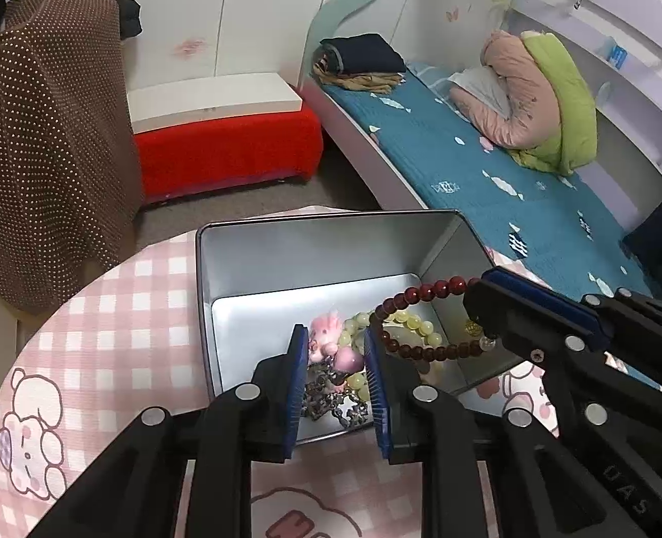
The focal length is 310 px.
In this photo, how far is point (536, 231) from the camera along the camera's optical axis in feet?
2.693

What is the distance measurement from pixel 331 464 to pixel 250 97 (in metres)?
1.129

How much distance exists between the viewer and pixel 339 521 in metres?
0.124

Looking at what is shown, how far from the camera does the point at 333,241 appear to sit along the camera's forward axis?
16.1 cm

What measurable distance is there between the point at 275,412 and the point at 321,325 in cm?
5.4

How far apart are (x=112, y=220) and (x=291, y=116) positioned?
28.21 inches

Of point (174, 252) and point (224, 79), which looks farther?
point (224, 79)

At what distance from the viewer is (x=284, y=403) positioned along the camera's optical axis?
80 mm

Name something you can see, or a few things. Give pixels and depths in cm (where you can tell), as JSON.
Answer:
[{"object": "dark metal chain", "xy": [332, 405]}, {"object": "pink checked cloth", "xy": [134, 301], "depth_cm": 16.8}, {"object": "open rectangular silver metal tin", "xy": [317, 240], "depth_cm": 15.6}, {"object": "dark red bead bracelet", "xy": [418, 293]}, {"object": "pink charm", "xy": [332, 334], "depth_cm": 12.6}]

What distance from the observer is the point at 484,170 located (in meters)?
0.952

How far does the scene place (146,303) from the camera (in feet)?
0.556

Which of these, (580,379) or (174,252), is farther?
(174,252)

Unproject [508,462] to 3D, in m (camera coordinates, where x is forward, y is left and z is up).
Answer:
(0.055, -0.041, -0.046)

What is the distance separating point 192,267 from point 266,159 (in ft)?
3.381

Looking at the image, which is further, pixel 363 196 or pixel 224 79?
pixel 363 196

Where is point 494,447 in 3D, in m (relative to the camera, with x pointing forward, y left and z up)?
(0.063, -0.041, -0.046)

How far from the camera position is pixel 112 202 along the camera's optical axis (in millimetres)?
595

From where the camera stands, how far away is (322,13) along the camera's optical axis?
98.8 cm
